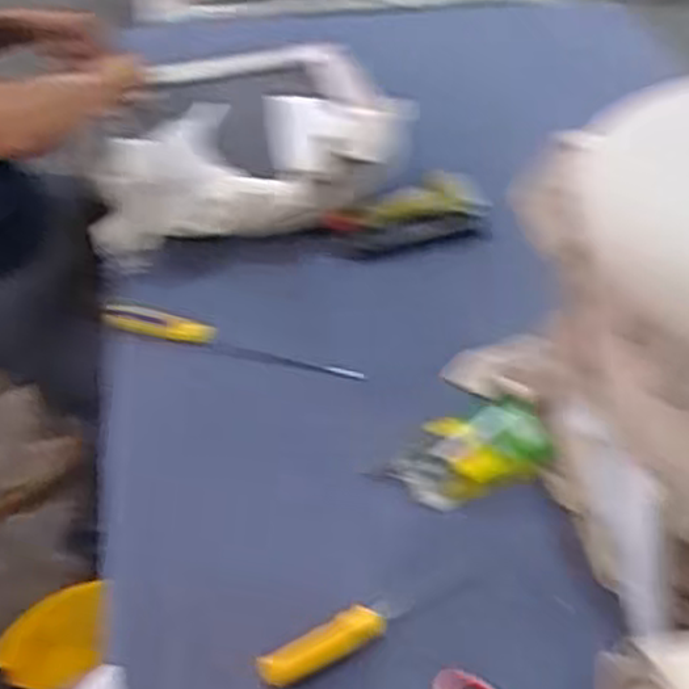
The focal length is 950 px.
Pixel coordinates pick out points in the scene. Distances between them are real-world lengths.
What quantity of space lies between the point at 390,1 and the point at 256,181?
0.877 metres

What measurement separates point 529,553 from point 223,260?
60.3 cm

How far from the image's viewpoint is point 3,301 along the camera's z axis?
1.425 metres

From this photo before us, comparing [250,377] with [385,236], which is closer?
[250,377]

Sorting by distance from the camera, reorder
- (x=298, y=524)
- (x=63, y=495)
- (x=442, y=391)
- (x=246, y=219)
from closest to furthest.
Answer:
(x=298, y=524) → (x=442, y=391) → (x=246, y=219) → (x=63, y=495)

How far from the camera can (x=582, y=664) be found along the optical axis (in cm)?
82.7

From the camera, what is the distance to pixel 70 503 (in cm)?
192.6

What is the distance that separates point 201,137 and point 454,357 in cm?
49.1

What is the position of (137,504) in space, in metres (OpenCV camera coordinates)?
(-0.222, 0.171, 1.010)

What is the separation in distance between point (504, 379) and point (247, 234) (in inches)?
16.66

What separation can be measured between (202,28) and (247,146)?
2.510 ft

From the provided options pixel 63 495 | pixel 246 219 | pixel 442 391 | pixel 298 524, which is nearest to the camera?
pixel 298 524

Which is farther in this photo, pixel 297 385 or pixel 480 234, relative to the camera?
pixel 480 234

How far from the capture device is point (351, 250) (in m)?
1.328

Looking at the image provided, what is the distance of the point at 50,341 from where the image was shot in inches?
56.01

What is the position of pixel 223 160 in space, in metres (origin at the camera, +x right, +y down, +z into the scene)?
(-0.168, -0.255, 1.331)

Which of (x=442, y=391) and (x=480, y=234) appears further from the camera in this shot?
(x=480, y=234)

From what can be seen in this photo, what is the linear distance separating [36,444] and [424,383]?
1.158 metres

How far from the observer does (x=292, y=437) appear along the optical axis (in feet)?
3.524

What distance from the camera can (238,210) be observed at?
1286 mm

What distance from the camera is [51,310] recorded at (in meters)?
1.426

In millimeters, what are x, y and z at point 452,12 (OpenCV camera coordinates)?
(225, -693, 2011)

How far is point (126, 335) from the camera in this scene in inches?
46.72
